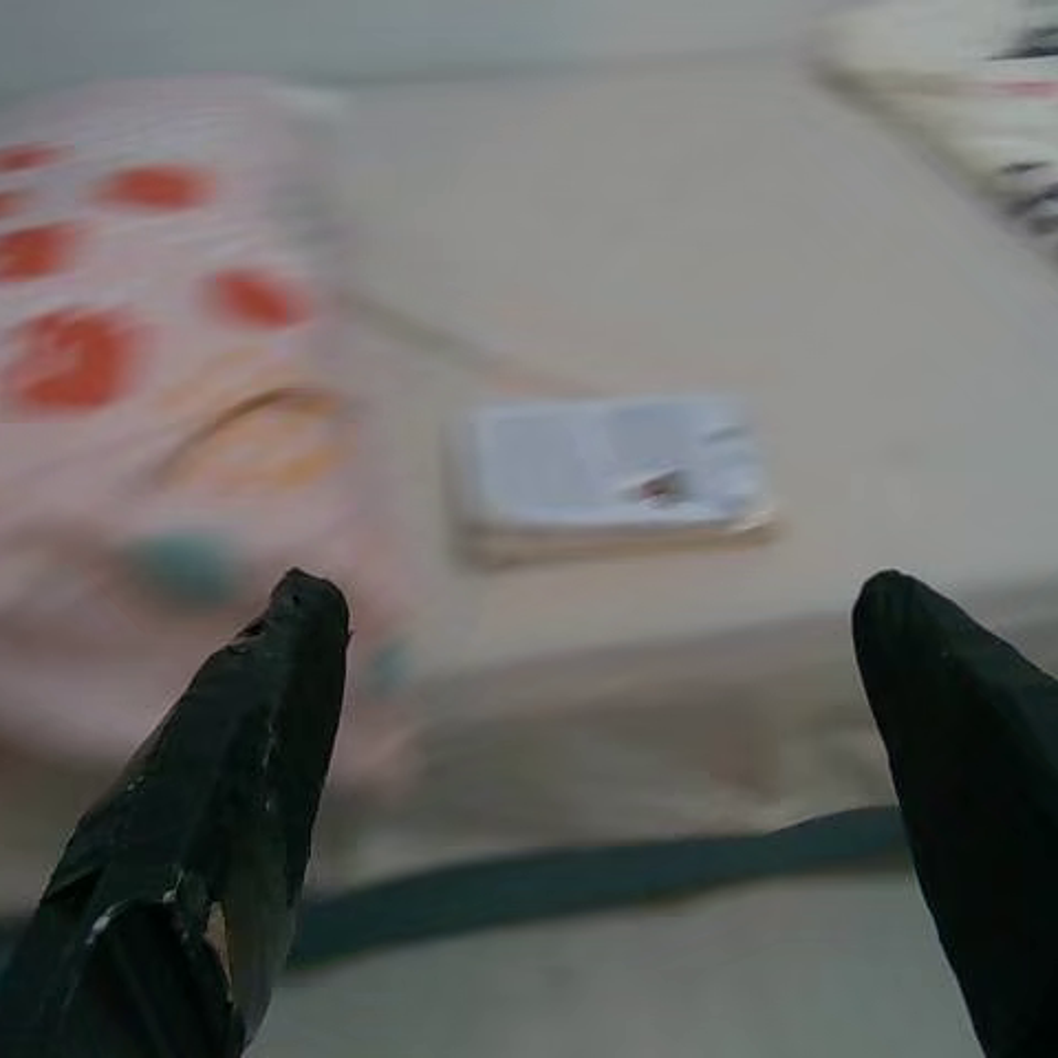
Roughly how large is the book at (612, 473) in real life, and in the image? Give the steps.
Real size: about 20.3 cm
Endpoints: (456, 488), (761, 460)
Size in the image = sqrt((761 - 456)^2 + (488 - 460)^2) = 306 px
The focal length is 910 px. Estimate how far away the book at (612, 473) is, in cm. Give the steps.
Distance from the camera = focal length * real size / size in the image = 910 * 20.3 / 306 = 60.4 cm
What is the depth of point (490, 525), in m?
0.559
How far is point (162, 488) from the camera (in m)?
0.426
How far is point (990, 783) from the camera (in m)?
0.076
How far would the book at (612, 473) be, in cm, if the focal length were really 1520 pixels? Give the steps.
Distance from the camera = focal length * real size / size in the image = 1520 * 20.3 / 306 = 100.8 cm
